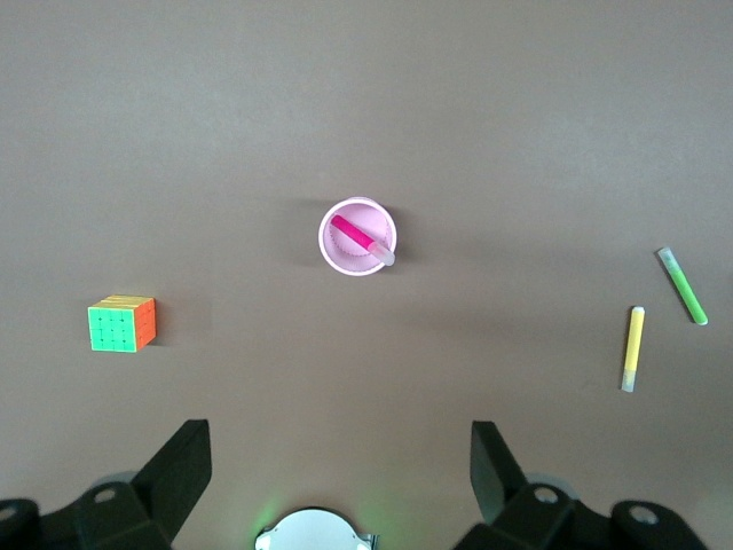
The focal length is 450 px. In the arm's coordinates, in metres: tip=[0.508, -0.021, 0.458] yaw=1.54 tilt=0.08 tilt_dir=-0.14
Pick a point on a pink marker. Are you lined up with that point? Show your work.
Pink marker: pixel (357, 235)
Where the gripper would land: (365, 268)
Offset right in the picture ≈ -0.007 m
Offset up in the picture ≈ 0.052 m
Picture right, in the arm's axes = (cos(yaw), sin(yaw)) = (cos(1.54), sin(1.54)) = (0.031, 1.000)
Picture up, in the arm's axes = (-sin(yaw), cos(yaw)) = (-1.000, 0.031)
Move = offset right × picture right + offset up × picture up = -0.007 × (0.031, 1.000) + 0.052 × (-1.000, 0.031) = (-0.052, -0.005) m
Target = tip + move = (0.508, -0.021) + (-0.052, -0.005) = (0.456, -0.026) m
Distance to move = √((-0.052)² + (-0.005)²) = 0.052 m
Lined up (within 0.02 m)? 0.052 ≥ 0.02, so no
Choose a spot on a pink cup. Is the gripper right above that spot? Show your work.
Pink cup: pixel (355, 258)
Where the gripper would land: (365, 268)
Offset right in the picture ≈ -0.012 m
Offset up in the picture ≈ 0.018 m
Picture right, in the arm's axes = (cos(yaw), sin(yaw)) = (cos(1.54), sin(1.54)) = (0.031, 1.000)
Picture up, in the arm's axes = (-sin(yaw), cos(yaw)) = (-1.000, 0.031)
Move = offset right × picture right + offset up × picture up = -0.012 × (0.031, 1.000) + 0.018 × (-1.000, 0.031) = (-0.018, -0.011) m
Target = tip + move = (0.508, -0.021) + (-0.018, -0.011) = (0.490, -0.032) m
Distance to move = √((-0.018)² + (-0.011)²) = 0.021 m
Lined up (within 0.02 m)? 0.021 ≥ 0.02, so no
